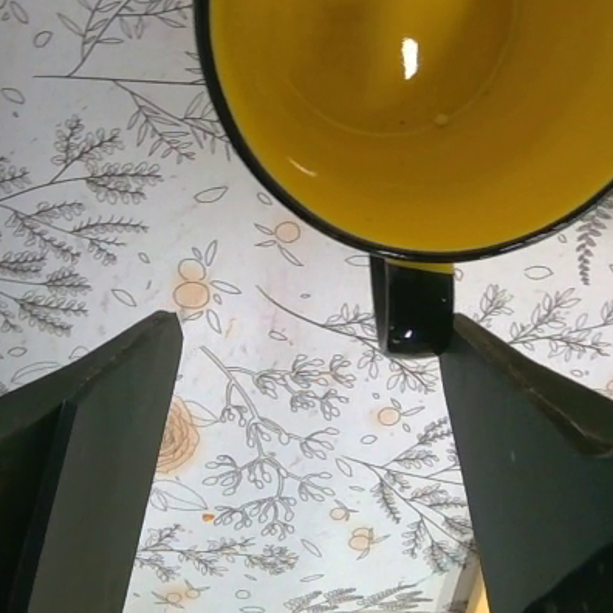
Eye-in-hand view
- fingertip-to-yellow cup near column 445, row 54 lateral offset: right by 39 mm
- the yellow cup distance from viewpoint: 170 mm
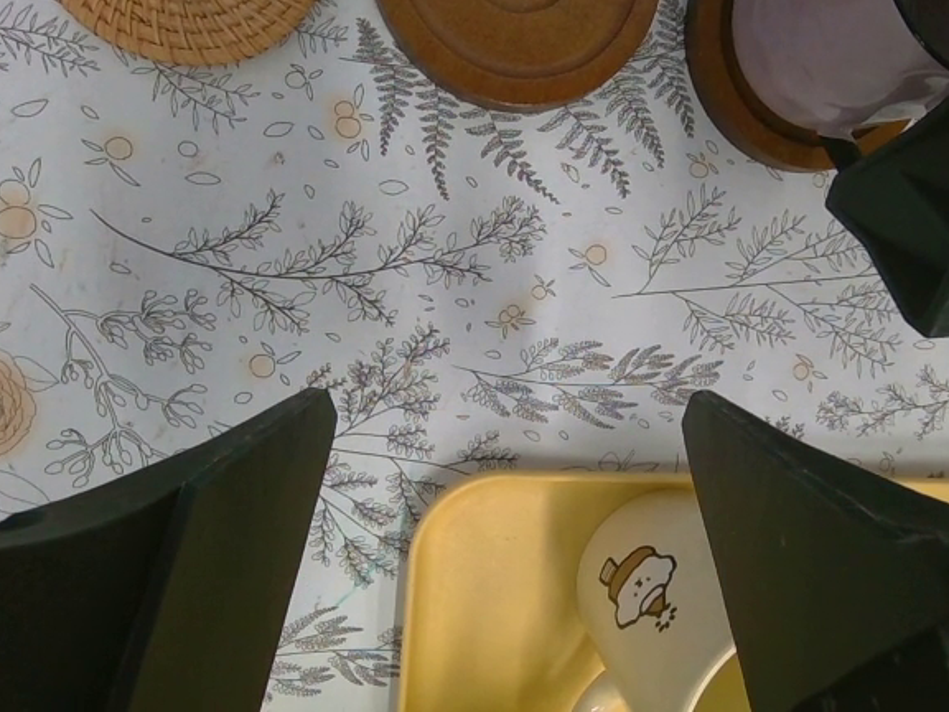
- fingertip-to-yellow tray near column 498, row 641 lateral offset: left by 6 mm
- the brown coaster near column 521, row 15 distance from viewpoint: 235 mm
